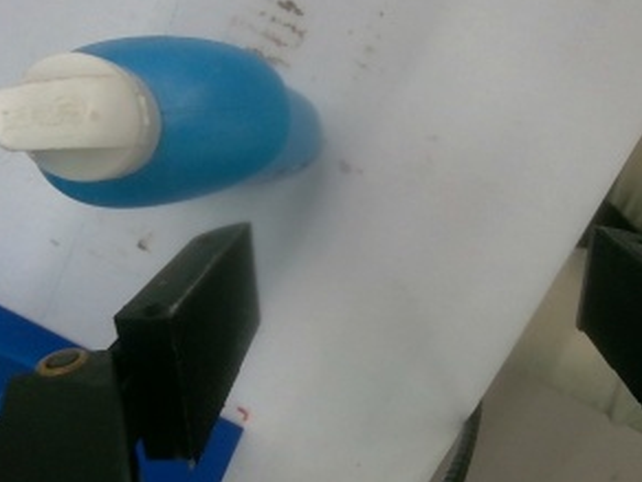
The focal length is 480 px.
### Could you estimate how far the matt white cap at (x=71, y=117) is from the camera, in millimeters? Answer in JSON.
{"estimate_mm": 121}

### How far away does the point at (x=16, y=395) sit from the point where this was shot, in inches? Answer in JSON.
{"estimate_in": 2.6}

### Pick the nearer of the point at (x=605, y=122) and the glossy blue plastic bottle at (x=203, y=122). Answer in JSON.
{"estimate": "glossy blue plastic bottle at (x=203, y=122)"}

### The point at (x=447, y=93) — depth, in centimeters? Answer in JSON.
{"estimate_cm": 29.8}

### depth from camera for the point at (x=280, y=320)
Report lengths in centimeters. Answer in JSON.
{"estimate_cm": 33.2}

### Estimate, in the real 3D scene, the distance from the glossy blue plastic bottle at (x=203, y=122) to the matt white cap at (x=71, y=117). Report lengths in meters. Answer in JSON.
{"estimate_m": 0.038}

